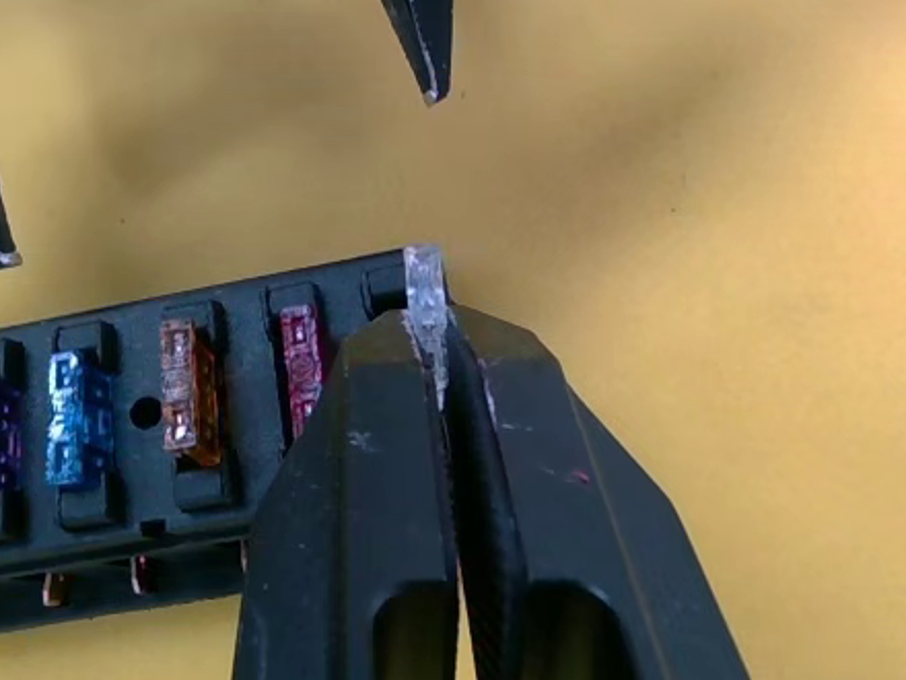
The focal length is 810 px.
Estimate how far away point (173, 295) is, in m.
0.130
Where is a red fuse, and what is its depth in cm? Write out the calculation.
Location: (188, 386)
Endpoints: (189, 321), (192, 459)
Apparent span = sqrt((192 - 189)^2 + (459 - 321)^2) = 138 px
Real span: about 2.0 cm
Depth = focal length * real span / apparent span = 810 * 2.0 / 138 = 11.7 cm
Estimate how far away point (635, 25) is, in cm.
16.1
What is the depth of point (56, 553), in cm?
11.5
